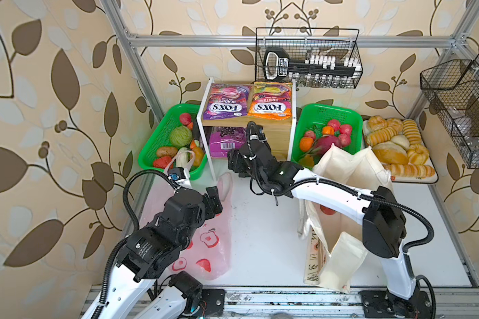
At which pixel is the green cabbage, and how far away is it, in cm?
(181, 136), 105.8 cm
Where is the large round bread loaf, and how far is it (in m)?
(389, 151), 1.044 m
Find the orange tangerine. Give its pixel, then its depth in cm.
(306, 142), 107.5 cm
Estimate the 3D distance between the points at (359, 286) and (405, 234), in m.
0.323
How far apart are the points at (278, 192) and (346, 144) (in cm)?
60.0
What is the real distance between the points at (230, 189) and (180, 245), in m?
0.493
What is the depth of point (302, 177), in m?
0.607
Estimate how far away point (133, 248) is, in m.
0.455
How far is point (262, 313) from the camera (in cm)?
73.9
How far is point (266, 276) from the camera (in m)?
0.806
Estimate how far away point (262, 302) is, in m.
0.763
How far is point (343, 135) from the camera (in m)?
1.098
